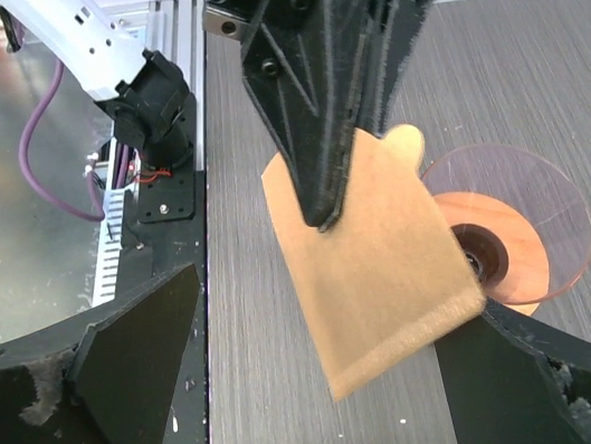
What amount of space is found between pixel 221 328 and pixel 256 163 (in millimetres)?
212

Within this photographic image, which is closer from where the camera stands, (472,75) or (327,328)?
(327,328)

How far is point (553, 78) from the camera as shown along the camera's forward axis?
58.4 centimetres

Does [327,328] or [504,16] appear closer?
[327,328]

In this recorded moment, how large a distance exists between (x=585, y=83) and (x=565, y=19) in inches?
4.95

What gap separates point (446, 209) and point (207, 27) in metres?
0.249

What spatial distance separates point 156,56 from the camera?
0.459 m

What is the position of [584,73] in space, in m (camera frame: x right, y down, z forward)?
(0.401, -0.206, 0.583)

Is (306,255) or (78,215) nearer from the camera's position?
(306,255)

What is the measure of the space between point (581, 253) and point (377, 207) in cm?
20.9

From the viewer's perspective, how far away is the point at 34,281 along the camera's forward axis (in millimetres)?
520

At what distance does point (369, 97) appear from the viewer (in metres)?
0.144

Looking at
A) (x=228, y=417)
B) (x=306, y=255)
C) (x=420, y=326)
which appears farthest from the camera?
(x=228, y=417)

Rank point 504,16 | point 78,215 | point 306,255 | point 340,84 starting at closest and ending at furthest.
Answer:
1. point 340,84
2. point 306,255
3. point 78,215
4. point 504,16

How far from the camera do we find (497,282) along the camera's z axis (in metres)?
0.325

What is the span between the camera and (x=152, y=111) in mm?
459

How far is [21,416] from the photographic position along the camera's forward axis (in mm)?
65

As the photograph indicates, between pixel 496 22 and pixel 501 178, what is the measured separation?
1.442ft

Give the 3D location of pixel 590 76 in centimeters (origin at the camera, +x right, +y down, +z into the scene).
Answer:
(40.7, -20.1, 57.9)

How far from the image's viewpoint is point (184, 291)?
0.471 feet

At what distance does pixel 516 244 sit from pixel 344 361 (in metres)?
0.254

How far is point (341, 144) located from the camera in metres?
0.142

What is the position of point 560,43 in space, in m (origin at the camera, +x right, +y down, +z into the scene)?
(0.384, -0.259, 0.612)
